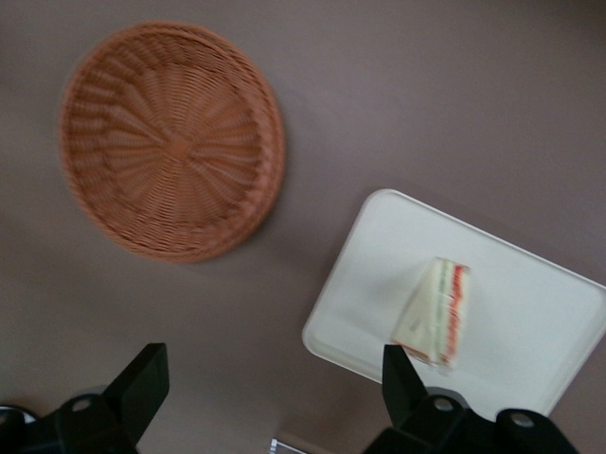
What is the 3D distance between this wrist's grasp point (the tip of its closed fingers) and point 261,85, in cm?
35.1

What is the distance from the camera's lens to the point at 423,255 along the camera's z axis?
510mm

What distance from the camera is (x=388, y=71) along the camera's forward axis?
0.472m

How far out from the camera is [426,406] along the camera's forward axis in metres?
0.103

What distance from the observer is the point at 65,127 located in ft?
1.524

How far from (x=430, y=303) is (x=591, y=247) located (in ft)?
0.776

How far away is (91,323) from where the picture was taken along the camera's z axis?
0.569 meters

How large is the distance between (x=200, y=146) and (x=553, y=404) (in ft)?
2.057

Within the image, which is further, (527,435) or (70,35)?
(70,35)

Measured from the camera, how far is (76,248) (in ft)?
1.798

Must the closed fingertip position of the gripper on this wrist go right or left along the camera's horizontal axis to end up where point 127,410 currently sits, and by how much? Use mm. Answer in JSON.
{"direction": "left", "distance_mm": 44}

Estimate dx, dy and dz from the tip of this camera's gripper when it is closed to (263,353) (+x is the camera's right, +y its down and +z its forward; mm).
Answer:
(-52, 132, 394)

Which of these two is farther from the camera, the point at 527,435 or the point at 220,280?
the point at 220,280

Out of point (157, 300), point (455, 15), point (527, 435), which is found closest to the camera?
point (527, 435)

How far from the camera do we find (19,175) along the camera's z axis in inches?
21.01

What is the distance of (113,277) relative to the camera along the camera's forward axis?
1.811 ft

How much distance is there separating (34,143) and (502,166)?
65.1cm

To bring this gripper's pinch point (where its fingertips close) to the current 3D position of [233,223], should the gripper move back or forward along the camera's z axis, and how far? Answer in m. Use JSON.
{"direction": "forward", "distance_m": 0.327}

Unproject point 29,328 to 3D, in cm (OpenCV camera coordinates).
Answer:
(-43.7, 15.4, 57.8)

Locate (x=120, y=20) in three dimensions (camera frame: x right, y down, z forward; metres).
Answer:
(-0.246, -0.281, 0.485)

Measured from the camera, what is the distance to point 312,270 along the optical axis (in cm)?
52.7

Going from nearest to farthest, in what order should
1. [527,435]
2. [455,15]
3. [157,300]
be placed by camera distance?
[527,435] → [455,15] → [157,300]

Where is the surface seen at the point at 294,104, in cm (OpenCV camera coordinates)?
(-1.4, -16.9, 48.7)

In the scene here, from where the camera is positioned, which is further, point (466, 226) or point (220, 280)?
point (220, 280)

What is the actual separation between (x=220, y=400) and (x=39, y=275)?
1.114 feet

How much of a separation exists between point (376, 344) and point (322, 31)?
1.434 feet

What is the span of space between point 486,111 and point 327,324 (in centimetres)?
36.2
